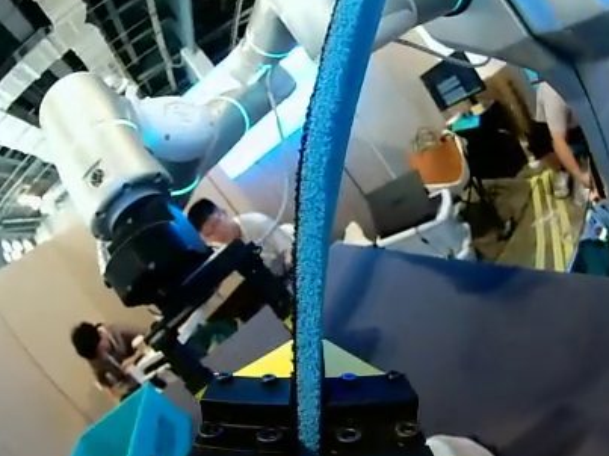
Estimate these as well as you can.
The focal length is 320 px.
**Question:** Farther one, the point at x=556, y=200 or the point at x=64, y=248?
A) the point at x=64, y=248 B) the point at x=556, y=200
**Answer:** A

**Question:** Depth estimate for the point at x=206, y=154, please. Round it.
**Answer:** 0.4 meters

**Question:** How distant is the point at x=522, y=332 from the point at x=77, y=272?
A) 1.8 meters B) 2.9 meters
**Answer:** B

**Question:** dist the point at x=443, y=209 to the point at x=64, y=248?
A) 1.3 meters B) 0.6 meters C) 5.8 meters D) 2.8 meters
**Answer:** D

**Question:** distance from camera to the point at x=485, y=30?
A) 0.4 meters B) 0.2 meters
**Answer:** A

**Question:** Camera distance of the point at x=522, y=332?
A) 0.9 meters B) 0.3 meters C) 0.5 meters
**Answer:** B

